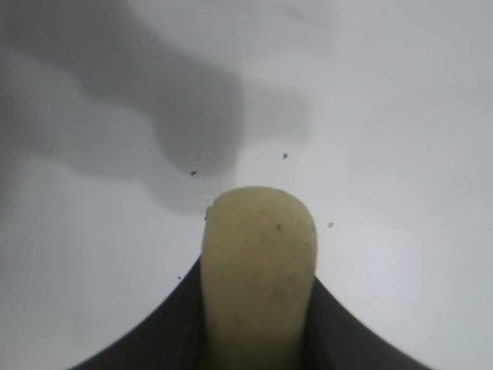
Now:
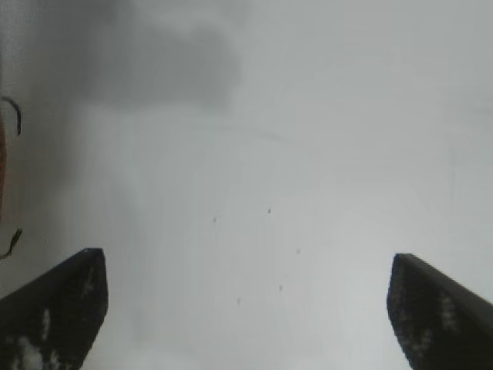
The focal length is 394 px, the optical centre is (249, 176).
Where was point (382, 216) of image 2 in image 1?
[466, 148]
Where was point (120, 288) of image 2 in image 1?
[34, 275]
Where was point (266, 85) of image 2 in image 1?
out of view
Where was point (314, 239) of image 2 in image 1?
[353, 188]
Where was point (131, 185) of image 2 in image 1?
[38, 101]
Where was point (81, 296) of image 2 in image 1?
on the gripper
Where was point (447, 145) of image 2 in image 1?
out of view
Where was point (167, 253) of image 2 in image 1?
[109, 216]
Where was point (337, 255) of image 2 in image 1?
[390, 214]
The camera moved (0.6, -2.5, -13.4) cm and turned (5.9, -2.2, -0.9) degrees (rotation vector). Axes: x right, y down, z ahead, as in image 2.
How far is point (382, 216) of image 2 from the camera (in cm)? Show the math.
Same point in image 1: (466, 148)
Lens distortion: small
Corrected for the turn = (466, 148) rotated by (-5.9, 2.2, 0.9) degrees = (486, 192)
Disparity in x = 486 − 382 = 104 px
Pixels from centre = 486 − 249 = 237 px
Depth = (focal length × move right − pixels from centre × move ahead) / disparity = (394 × 0.6 − 237 × (-13.4)) / 104 = (236.4 − (-3175.8)) / 104 = 3412.2 / 104 = 32.8 cm
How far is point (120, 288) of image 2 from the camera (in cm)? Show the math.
Same point in image 1: (34, 275)
Lens distortion: small
Corrected for the turn = (34, 275) rotated by (-5.9, 2.2, 0.9) degrees = (45, 314)
Disparity in x = 45 − 120 = -75 px
Pixels from centre = 45 − 249 = -204 px
Depth = (focal length × move right − pixels from centre × move ahead) / disparity = (394 × 0.6 − (-204) × (-13.4)) / (-75) = (236.4 − 2733.6) / (-75) = -2497.2 / (-75) = 33.3 cm
